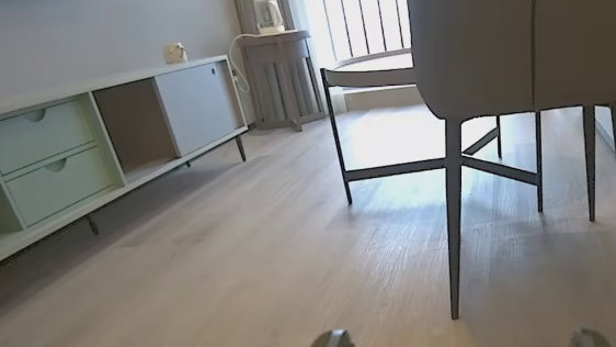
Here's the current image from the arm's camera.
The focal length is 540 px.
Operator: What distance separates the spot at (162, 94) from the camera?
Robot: Approximately 8.5 feet.
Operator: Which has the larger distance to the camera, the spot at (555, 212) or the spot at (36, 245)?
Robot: The spot at (36, 245), it's more distant.
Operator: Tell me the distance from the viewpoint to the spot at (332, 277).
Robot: That's 4.8 feet.
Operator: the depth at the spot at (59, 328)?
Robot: 5.2 feet from the camera.
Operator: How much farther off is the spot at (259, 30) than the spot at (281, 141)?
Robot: Roughly 2.1 feet.
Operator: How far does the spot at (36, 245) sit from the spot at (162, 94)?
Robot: About 2.5 feet.
